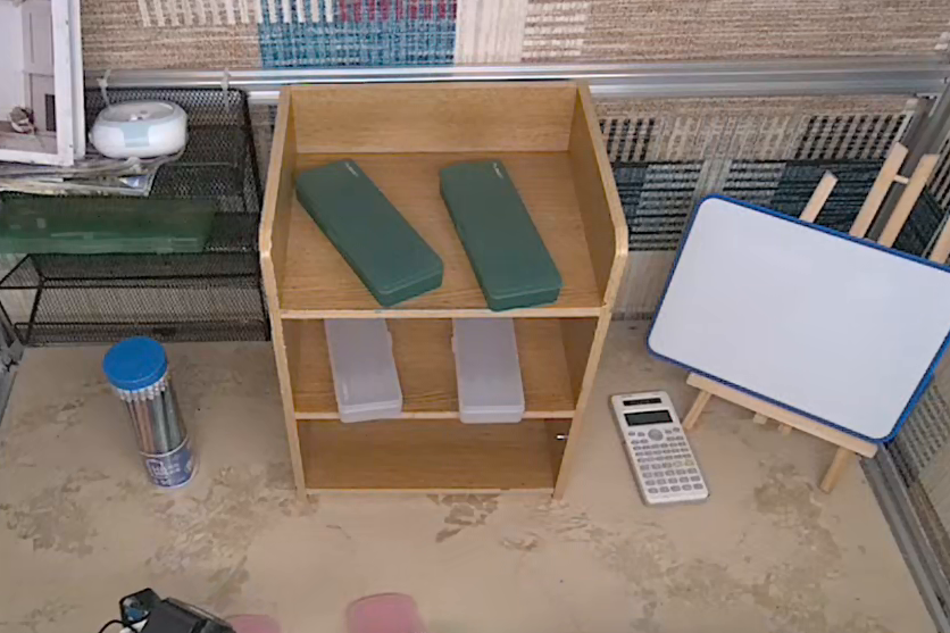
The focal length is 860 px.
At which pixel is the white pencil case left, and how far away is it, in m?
(365, 372), 0.933 m
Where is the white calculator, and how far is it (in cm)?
(659, 451), 107.6 cm
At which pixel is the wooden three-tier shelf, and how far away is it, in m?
(425, 261), 0.816 m
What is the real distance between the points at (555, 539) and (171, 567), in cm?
45.2
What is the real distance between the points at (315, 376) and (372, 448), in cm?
16.6
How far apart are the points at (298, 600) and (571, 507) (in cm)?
34.6
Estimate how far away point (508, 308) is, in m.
0.806
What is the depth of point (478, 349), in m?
0.947
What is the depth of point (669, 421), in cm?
111.7
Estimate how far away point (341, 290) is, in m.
0.822
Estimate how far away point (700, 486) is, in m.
1.047
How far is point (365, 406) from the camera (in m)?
0.913
